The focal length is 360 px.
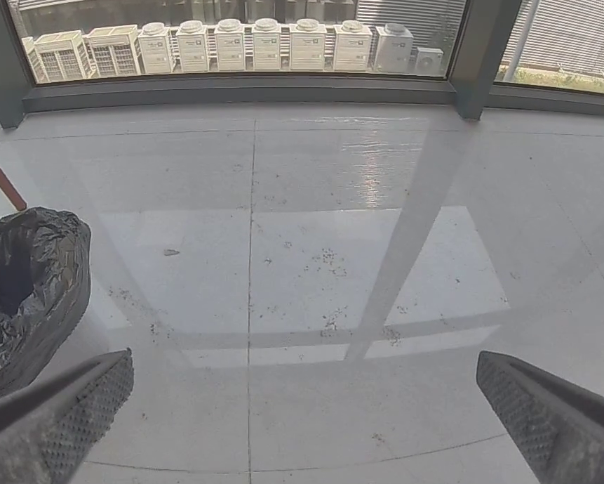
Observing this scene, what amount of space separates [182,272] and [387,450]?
51.8 centimetres

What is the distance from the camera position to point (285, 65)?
42.33 inches

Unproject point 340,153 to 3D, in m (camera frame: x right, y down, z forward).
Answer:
(0.108, -0.245, 0.992)

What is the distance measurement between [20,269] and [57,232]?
0.128m

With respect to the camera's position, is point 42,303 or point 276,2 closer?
point 42,303

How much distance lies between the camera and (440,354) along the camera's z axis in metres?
0.678

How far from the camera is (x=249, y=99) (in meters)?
1.097

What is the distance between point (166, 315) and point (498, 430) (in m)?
0.657

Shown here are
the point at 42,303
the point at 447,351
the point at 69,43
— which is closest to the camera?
the point at 42,303

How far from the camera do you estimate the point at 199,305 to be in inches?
28.18

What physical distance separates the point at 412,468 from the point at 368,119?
0.937 meters

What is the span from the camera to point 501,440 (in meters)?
0.577

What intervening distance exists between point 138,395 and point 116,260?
30.1cm

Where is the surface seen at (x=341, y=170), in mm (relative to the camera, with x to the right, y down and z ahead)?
(105, -189, 953)

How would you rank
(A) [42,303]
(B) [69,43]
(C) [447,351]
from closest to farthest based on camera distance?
1. (A) [42,303]
2. (C) [447,351]
3. (B) [69,43]

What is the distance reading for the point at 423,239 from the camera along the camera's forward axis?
83.1 cm

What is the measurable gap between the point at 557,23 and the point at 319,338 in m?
1.266

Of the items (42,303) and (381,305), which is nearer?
(42,303)

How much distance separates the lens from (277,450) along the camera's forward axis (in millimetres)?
576

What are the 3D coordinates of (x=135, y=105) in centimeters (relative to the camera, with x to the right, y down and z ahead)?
(-56.0, -43.7, 109.1)

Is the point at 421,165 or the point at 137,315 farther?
the point at 421,165

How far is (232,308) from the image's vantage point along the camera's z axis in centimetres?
71.7

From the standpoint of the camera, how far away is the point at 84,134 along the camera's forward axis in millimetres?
1004
